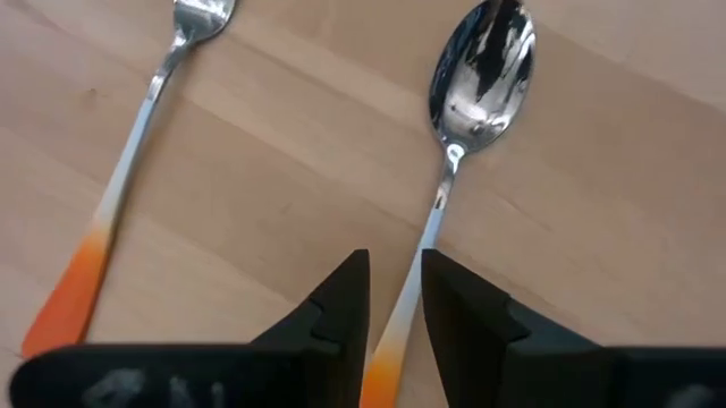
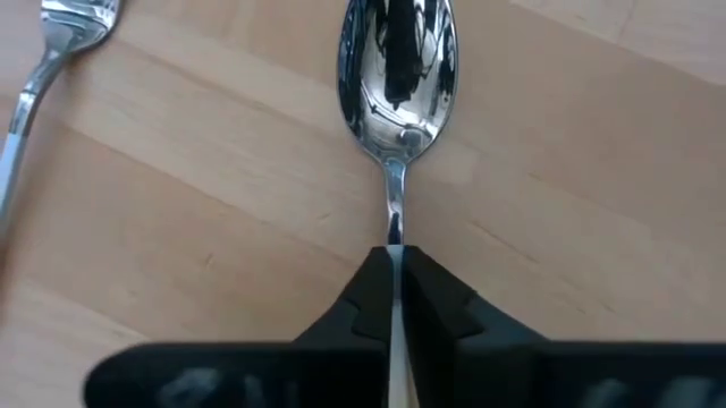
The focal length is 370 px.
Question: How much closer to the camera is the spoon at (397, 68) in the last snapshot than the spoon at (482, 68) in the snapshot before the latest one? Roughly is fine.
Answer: 4 cm

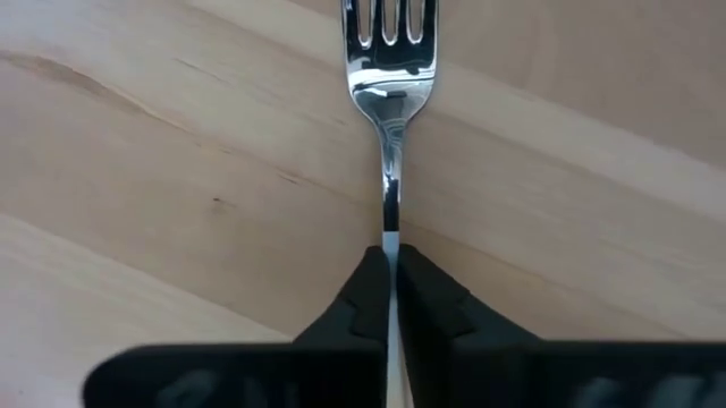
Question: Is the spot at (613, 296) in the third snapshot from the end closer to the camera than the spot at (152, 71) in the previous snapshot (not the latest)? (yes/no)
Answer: no

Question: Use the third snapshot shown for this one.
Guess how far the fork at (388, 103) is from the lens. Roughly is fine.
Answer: around 9 cm

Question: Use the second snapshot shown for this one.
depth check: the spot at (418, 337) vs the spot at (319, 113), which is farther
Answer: the spot at (319, 113)

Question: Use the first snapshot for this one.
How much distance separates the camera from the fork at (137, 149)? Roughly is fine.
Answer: around 15 cm

